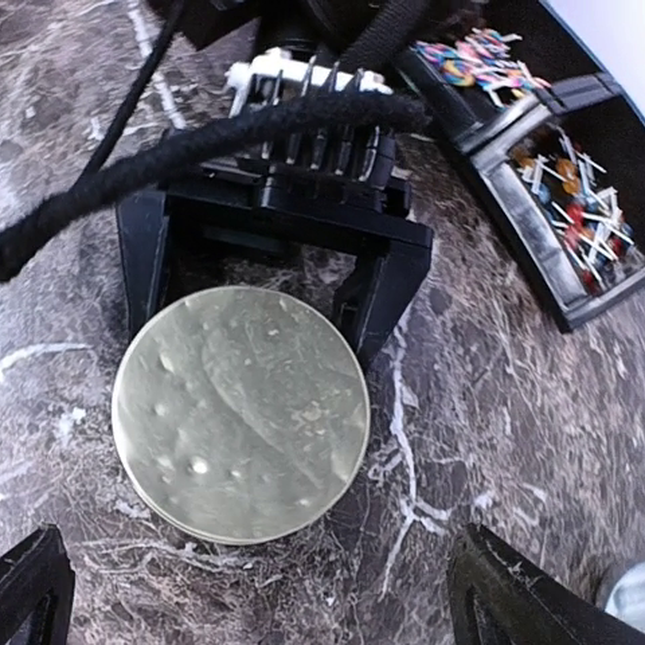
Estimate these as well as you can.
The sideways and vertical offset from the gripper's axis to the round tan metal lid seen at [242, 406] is 5 mm to the left and 3 mm up.
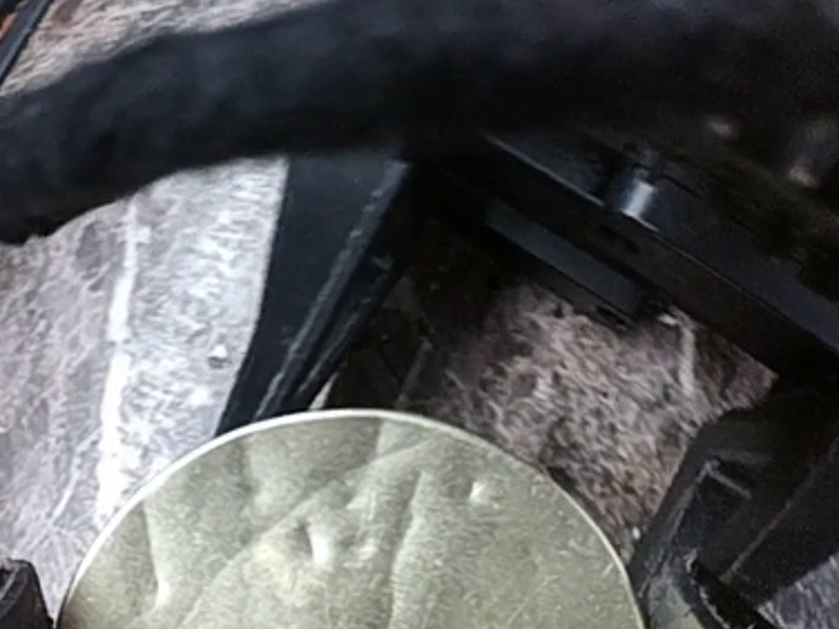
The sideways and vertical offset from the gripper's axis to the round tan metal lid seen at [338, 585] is 1 mm to the left and 5 mm up.
